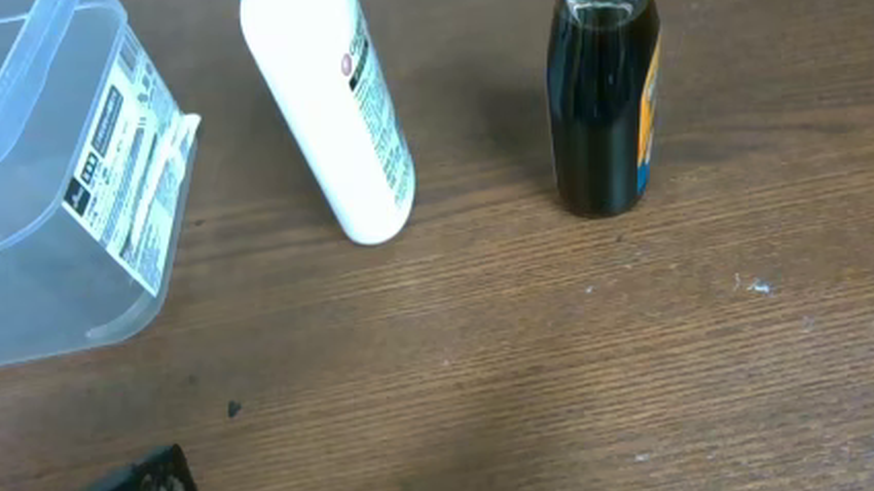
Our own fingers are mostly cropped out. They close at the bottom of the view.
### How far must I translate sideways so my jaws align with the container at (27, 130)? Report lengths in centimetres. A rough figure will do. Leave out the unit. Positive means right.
-14

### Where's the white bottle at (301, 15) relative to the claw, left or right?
left

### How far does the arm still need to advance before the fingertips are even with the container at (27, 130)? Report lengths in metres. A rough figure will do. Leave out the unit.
0.12

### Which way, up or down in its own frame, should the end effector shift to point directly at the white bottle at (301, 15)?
up

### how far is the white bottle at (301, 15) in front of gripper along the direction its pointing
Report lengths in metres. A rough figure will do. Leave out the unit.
0.12

